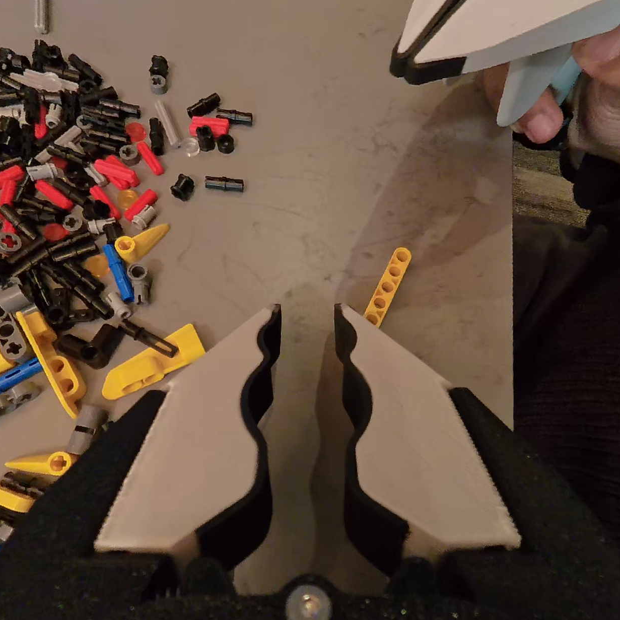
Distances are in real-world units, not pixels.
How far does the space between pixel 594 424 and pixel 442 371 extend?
10.7 centimetres

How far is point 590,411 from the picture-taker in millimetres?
209

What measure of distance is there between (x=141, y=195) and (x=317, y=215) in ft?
0.241

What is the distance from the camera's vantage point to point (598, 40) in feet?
0.502

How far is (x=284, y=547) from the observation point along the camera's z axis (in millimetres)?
131

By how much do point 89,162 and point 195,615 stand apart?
0.177 metres

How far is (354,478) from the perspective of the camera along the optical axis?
71 millimetres

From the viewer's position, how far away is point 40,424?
0.137 m

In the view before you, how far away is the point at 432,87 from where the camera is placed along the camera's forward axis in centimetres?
22.1

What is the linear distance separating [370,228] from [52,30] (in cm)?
17.6

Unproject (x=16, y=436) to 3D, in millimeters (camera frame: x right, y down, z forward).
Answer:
(-100, 44, 135)

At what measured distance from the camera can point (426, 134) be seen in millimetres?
209

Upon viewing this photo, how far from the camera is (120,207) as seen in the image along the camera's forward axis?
173 millimetres

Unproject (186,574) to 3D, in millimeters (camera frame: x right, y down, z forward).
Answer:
(-18, 38, 55)

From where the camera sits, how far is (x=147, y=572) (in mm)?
56

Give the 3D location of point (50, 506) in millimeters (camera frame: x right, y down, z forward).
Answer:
(-44, 33, 66)

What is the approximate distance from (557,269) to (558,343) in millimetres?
90
